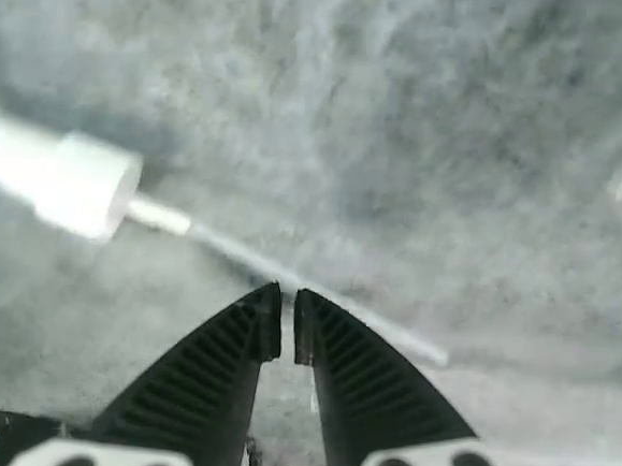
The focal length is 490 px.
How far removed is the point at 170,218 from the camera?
0.470 feet

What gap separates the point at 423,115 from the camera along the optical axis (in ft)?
0.370

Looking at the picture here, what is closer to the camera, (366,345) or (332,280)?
(366,345)

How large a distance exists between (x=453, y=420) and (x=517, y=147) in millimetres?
66

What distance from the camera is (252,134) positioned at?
0.399ft

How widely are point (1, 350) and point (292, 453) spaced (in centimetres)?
15.3

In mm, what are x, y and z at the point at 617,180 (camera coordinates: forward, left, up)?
(121, -76, 13)

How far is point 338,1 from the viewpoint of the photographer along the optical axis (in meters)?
0.096

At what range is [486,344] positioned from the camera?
176 mm

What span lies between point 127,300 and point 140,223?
4.3cm

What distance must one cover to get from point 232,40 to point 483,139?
0.062 metres

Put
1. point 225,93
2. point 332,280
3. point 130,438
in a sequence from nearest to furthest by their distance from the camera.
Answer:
1. point 130,438
2. point 225,93
3. point 332,280

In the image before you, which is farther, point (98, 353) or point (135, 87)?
point (98, 353)

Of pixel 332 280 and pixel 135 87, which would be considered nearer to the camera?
pixel 135 87

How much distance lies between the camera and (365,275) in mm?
156

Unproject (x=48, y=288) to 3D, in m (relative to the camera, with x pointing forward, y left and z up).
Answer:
(0.178, 0.095, -0.020)

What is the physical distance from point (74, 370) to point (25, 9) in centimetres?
16.9

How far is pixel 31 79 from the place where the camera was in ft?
0.379

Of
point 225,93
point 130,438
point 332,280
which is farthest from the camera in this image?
point 332,280

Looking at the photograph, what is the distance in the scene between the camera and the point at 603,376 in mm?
184

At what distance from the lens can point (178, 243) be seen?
0.154 m

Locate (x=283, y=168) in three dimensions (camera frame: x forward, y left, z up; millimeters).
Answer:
(128, 7, 17)

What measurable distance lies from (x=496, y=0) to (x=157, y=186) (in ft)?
0.315
